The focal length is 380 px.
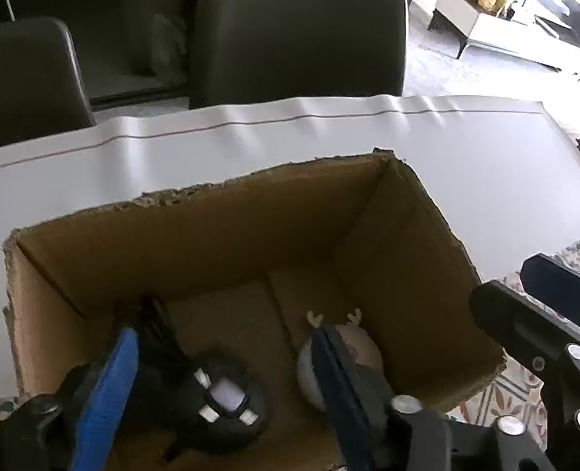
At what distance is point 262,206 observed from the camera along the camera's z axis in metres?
0.22

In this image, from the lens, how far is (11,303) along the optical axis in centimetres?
13.7

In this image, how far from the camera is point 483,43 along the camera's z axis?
2.05m

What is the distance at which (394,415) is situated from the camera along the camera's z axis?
77 mm

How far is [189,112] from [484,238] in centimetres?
38.5

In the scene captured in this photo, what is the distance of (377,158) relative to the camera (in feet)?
0.74

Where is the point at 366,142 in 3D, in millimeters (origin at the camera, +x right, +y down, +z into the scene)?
(97, -114, 454)

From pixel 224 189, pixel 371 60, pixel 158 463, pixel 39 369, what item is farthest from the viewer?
pixel 371 60

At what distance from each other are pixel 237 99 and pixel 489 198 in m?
0.43

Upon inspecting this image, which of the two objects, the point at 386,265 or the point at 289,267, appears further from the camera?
the point at 289,267

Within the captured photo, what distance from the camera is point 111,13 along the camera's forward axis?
68.66 inches

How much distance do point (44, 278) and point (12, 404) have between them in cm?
15.1

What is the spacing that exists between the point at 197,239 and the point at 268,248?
0.07 m

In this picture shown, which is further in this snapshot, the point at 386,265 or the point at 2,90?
the point at 2,90

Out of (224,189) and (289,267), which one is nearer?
(224,189)

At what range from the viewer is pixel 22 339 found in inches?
5.23

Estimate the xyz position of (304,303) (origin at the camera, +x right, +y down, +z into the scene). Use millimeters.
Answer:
(13, 57, 317)

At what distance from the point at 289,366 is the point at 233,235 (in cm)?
12.5

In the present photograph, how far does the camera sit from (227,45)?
548mm

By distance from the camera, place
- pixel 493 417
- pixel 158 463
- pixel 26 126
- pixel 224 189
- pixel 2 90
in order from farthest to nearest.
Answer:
pixel 26 126, pixel 2 90, pixel 493 417, pixel 158 463, pixel 224 189

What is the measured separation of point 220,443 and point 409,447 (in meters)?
0.19

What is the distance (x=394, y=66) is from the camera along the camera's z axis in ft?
2.11

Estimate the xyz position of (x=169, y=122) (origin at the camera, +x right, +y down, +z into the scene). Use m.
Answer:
(-0.137, -0.133, 0.411)
